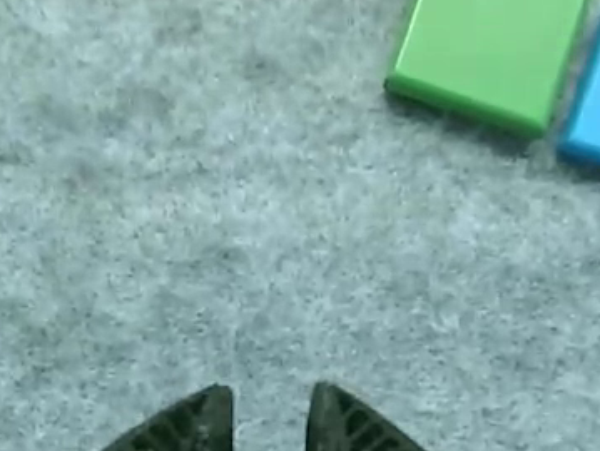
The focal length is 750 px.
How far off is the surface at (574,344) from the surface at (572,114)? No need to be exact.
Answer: approx. 5 centimetres
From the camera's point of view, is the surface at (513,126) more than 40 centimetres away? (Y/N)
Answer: N
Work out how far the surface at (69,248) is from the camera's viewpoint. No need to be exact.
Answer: approx. 16 centimetres
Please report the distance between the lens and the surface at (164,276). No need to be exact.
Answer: approx. 16 centimetres
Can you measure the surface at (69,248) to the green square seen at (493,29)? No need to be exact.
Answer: approx. 10 centimetres
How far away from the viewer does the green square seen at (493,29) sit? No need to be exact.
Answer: approx. 16 centimetres
